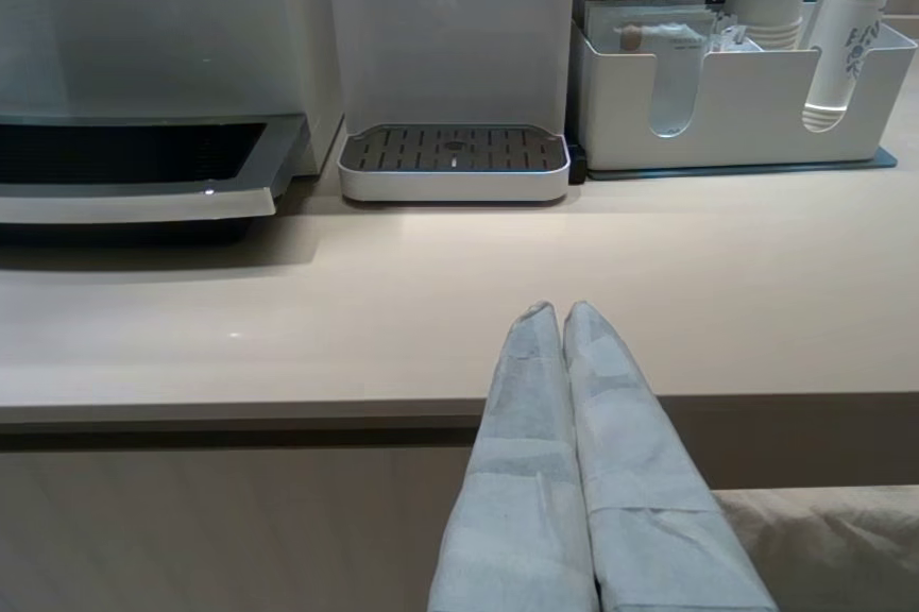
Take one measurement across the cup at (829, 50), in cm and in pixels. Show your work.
True size ≈ 5.3 cm
Edge pixels: (802, 39), (862, 64)
Apparent size = sqrt((862 - 802)^2 + (64 - 39)^2) = 65 px
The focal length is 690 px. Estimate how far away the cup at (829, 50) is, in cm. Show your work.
Distance = focal length * true size / apparent size = 690 * 5.3 / 65 = 56.3 cm
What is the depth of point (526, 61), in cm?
57.7
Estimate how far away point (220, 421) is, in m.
0.403
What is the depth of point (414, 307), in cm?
46.2
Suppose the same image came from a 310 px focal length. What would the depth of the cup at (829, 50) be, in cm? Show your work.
Distance = focal length * true size / apparent size = 310 * 5.3 / 65 = 25.3 cm
